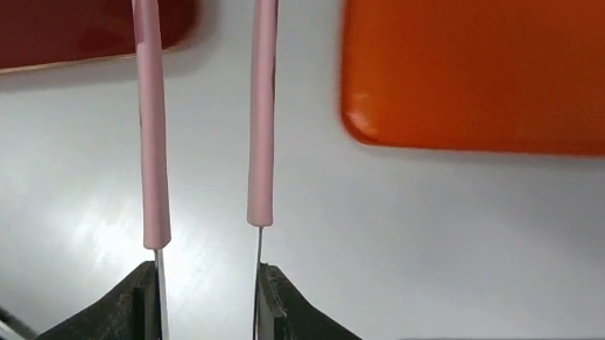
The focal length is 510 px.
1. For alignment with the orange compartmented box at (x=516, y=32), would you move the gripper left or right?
right
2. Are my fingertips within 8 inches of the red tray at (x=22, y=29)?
nope
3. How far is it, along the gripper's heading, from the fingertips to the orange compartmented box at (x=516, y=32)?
7.6 inches
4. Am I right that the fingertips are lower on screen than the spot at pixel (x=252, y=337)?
nope
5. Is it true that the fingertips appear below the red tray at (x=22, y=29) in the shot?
yep
